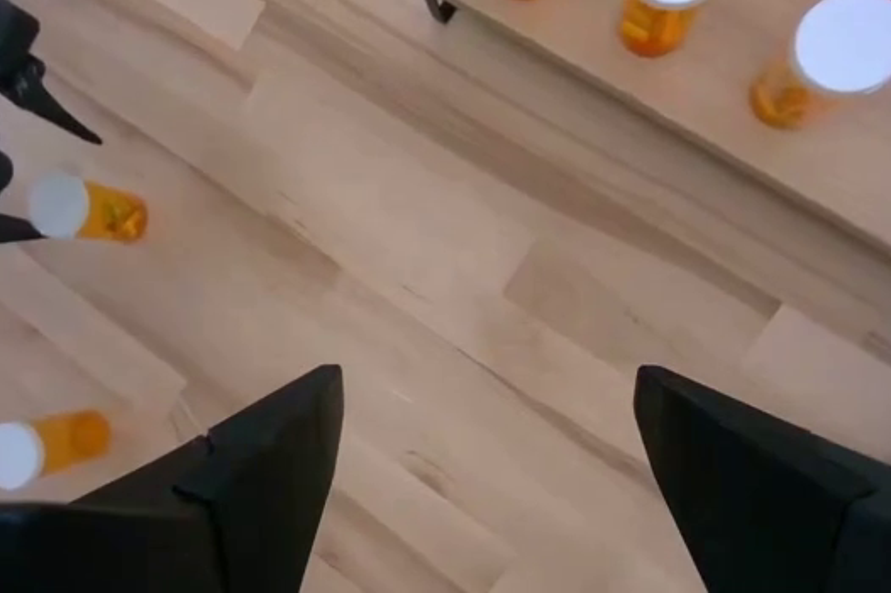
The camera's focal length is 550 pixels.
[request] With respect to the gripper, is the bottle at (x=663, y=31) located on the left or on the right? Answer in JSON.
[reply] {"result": "right"}
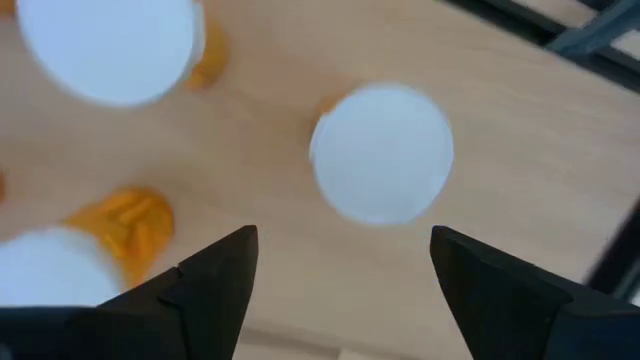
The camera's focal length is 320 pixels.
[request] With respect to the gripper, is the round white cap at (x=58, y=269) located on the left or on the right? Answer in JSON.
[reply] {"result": "left"}
